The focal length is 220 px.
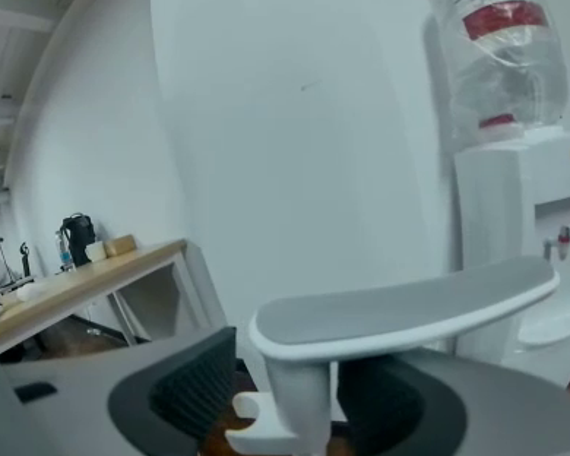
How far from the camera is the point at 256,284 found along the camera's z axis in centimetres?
53.1

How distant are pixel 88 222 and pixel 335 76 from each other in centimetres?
155.1

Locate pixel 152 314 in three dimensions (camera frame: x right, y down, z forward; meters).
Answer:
(-0.817, 0.542, 1.206)

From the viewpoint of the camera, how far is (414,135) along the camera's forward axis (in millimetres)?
524

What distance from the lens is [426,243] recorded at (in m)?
0.377

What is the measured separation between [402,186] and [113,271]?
0.837 meters

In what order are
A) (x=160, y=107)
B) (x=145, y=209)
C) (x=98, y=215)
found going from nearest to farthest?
(x=160, y=107)
(x=145, y=209)
(x=98, y=215)

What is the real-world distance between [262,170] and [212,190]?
14.0 cm

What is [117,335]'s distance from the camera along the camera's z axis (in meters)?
1.540

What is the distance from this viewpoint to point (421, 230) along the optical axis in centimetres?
37.4

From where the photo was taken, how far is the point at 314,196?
42.8 centimetres

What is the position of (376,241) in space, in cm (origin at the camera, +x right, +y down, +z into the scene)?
(17.8, 2.8, 41.0)

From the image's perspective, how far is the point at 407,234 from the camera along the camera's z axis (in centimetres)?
38.6

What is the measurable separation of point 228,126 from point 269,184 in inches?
6.37

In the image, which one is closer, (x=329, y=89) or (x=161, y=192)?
(x=329, y=89)

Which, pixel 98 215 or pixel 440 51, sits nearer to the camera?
pixel 440 51

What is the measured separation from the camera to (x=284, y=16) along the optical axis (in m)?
0.347

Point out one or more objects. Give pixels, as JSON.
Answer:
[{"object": "stem", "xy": [301, 434]}]
